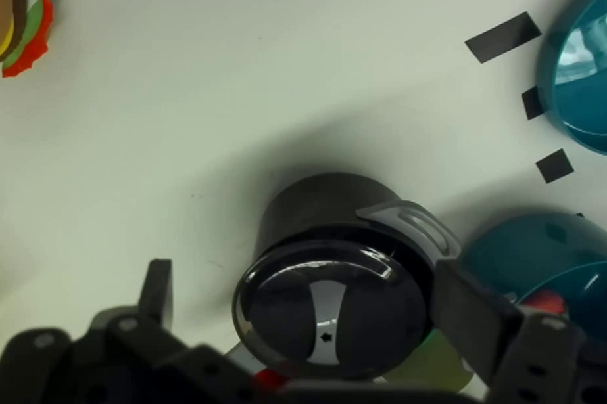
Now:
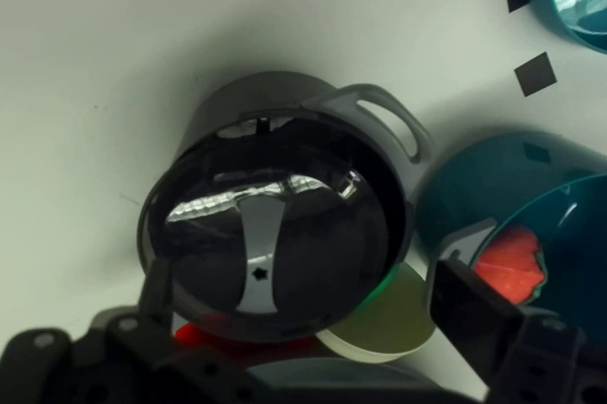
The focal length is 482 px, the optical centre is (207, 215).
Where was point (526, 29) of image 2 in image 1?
[543, 132]
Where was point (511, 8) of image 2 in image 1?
[529, 117]
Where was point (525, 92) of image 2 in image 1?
[547, 180]
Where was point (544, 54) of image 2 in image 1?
[561, 150]
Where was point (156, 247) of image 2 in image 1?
[246, 313]
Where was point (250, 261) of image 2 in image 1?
[319, 326]
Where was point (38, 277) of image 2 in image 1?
hidden
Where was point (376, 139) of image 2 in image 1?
[414, 239]
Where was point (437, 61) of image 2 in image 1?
[469, 157]
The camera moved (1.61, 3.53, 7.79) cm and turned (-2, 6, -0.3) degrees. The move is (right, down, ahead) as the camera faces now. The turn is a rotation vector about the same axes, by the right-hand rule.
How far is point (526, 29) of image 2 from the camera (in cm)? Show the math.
Match in image 1: (543, 132)
Lens distortion: small
With the camera's turn undone = (543, 132) rotated by (2, -6, 0.3) degrees = (475, 122)
Shift in y = 122 - 29 = 93 px
Pixels from centre = 122 - 215 = -93 px
Depth = (focal length * move down - pixels from centre * move ahead) / shift = (482 * 3.53 - (-93) * 7.79) / 93 = (1701.46 - (-724.47)) / 93 = 2425.93 / 93 = 26.1 cm
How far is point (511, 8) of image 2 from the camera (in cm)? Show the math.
Match in image 1: (529, 117)
Lens distortion: small
With the camera's turn undone = (529, 117) rotated by (2, -6, 0.3) degrees = (463, 107)
Shift in y = 107 - 8 = 99 px
Pixels from centre = 107 - 215 = -108 px
Depth = (focal length * move down - pixels from centre * move ahead) / shift = (482 * 3.53 - (-108) * 7.79) / 99 = (1701.46 - (-841.32)) / 99 = 2542.78 / 99 = 25.7 cm
